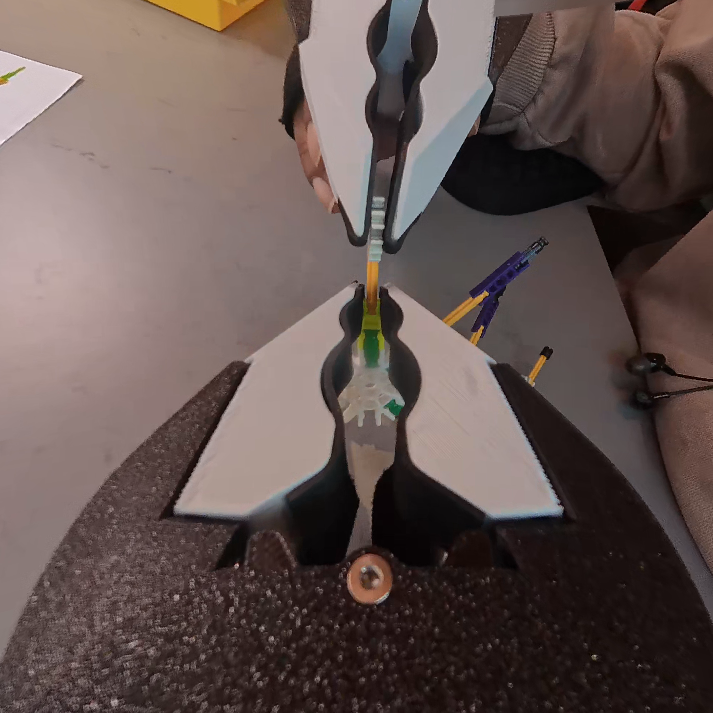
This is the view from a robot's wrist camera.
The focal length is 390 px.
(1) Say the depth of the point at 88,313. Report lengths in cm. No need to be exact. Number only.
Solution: 18
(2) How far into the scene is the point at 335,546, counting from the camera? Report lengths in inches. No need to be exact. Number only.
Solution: 6
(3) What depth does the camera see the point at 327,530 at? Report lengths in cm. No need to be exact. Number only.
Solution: 16
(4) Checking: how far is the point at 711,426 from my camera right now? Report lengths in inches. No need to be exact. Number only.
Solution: 7
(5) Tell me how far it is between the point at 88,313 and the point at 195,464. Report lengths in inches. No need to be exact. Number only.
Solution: 6
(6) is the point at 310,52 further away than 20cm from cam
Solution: Nope
